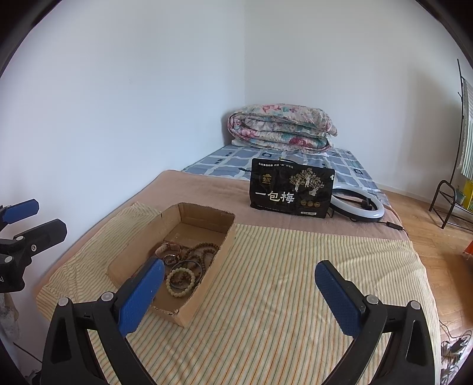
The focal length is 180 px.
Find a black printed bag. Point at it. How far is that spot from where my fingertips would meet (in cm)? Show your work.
Where the fingertips would meet: at (239, 256), depth ≈ 12.9 cm
Black printed bag: at (283, 186), depth ≈ 49.6 cm
Ahead = object depth - fingertip depth = 49.6 - 12.9 = 36.7 cm
Right of the fingertips ≈ 12.5 cm
Down from the fingertips ≈ -9.1 cm
Distance = sqrt(ahead^2 + right^2 + down^2) = sqrt(36.7^2 + 12.5^2 + (-9.1)^2) = 39.8 cm
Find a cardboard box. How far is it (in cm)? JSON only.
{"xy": [189, 225], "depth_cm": 45.7}
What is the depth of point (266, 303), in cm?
28.1
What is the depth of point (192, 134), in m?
0.909
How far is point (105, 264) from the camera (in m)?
0.329
